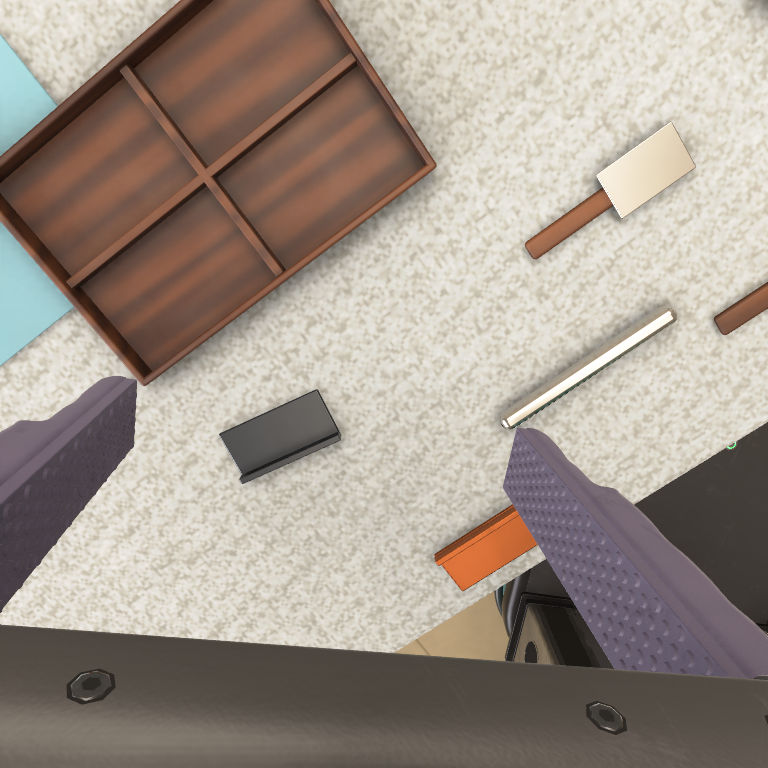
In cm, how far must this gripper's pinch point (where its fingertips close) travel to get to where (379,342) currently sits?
21.6

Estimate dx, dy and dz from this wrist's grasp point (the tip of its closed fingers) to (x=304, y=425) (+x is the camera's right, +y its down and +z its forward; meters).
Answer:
(-0.038, 0.012, 0.222)

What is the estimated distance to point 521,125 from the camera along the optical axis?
38.1cm

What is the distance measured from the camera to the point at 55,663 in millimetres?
66

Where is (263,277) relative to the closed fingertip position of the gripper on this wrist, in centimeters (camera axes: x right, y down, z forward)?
(-6.2, -8.9, 19.2)

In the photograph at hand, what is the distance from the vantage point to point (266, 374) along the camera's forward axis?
0.422 m

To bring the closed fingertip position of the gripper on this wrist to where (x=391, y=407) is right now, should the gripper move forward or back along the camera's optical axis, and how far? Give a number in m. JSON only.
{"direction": "forward", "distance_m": 0.223}

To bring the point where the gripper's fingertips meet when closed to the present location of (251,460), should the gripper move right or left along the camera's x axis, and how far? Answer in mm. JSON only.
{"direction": "left", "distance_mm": 78}

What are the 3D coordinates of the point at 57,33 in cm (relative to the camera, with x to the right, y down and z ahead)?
(-19.9, -21.3, 36.4)

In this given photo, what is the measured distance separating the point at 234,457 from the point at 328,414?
0.076 m

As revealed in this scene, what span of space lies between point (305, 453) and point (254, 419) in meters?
0.044

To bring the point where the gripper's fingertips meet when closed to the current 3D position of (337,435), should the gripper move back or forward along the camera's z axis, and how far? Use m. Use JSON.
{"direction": "forward", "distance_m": 0.216}

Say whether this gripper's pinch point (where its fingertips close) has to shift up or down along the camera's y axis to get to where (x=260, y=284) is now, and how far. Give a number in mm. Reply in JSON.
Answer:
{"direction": "up", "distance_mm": 85}

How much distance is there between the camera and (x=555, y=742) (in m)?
0.066

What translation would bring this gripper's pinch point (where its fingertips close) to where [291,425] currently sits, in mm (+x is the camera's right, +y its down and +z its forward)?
(-48, 12, 222)

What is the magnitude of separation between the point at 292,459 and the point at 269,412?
37 millimetres

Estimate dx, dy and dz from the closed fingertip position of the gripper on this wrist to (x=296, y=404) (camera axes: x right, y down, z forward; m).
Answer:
(-0.044, -0.003, 0.218)

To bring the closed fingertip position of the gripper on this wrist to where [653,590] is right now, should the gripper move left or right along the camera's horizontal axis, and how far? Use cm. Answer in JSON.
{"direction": "right", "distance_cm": 7.4}

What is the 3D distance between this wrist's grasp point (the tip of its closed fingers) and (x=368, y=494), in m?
0.249

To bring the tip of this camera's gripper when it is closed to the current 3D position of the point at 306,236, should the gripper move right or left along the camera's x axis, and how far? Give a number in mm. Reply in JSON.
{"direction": "left", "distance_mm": 32}
